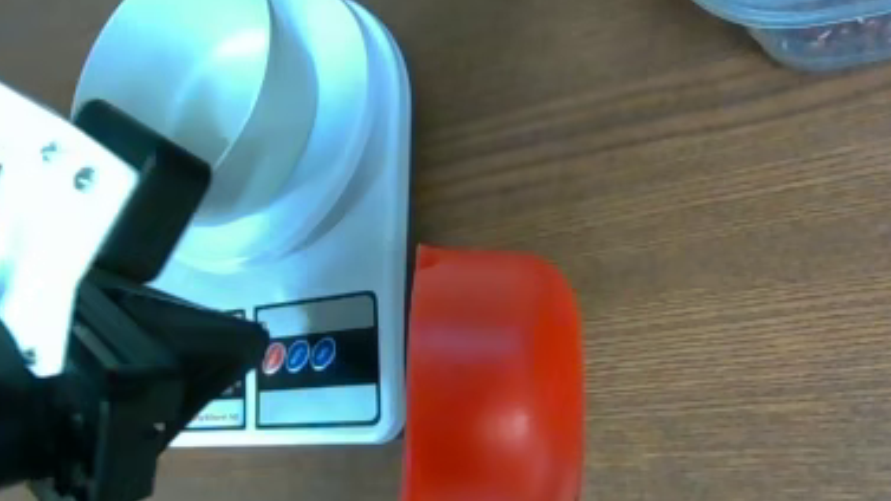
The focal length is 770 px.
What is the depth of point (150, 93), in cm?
37.1
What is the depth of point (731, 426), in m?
0.26
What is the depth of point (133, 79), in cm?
36.4
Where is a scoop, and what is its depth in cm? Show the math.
Pixel: (492, 488)
Endpoints: (409, 413), (584, 422)
Size in the image = sqrt((584 - 409)^2 + (422 - 413)^2) = 175 px
Actual size: about 2.3 cm
Distance from the camera = focal length * actual size / size in the image = 770 * 2.3 / 175 = 10.1 cm
